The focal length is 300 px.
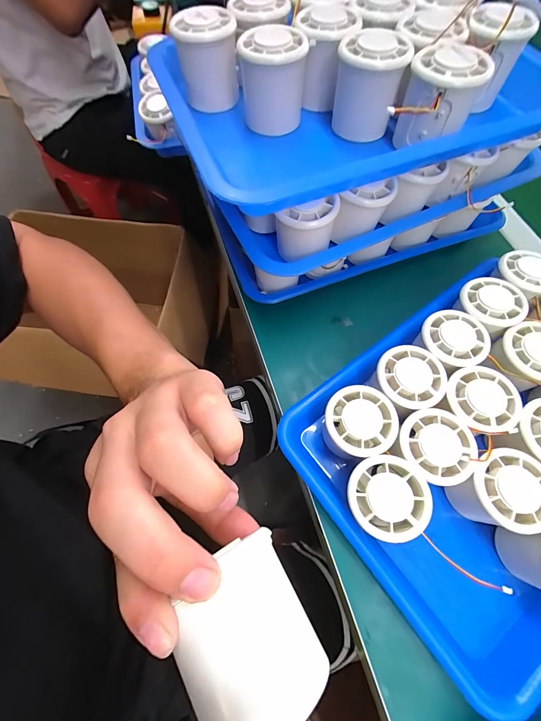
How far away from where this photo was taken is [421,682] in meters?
0.223

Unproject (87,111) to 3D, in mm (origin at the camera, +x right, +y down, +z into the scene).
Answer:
(-445, -606, 741)

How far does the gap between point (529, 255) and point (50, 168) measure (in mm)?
1200

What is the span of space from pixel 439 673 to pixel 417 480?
143mm

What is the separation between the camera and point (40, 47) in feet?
2.025

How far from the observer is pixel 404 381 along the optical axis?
0.841 feet

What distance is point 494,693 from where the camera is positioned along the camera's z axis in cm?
20.0

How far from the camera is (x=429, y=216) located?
0.975ft

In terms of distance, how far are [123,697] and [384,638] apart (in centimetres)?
21.8

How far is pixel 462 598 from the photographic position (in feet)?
0.779

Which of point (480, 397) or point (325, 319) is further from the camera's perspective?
point (325, 319)

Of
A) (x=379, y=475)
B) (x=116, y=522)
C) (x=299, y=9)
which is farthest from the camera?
(x=299, y=9)

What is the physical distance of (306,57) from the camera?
25.0 centimetres

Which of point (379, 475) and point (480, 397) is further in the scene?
point (480, 397)

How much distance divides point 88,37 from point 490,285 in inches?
39.61

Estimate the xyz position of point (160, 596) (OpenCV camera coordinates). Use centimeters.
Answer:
(-4.0, 8.7, 11.2)

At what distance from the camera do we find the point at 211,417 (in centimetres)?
13.1

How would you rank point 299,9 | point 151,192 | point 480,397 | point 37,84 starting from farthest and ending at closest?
point 151,192, point 37,84, point 299,9, point 480,397

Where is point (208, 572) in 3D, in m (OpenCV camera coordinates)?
(-0.022, 0.076, 0.108)

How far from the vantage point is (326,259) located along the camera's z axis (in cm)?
27.3

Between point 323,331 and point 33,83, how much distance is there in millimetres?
911

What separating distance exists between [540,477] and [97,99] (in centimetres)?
109.5

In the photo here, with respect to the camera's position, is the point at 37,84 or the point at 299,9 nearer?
the point at 299,9
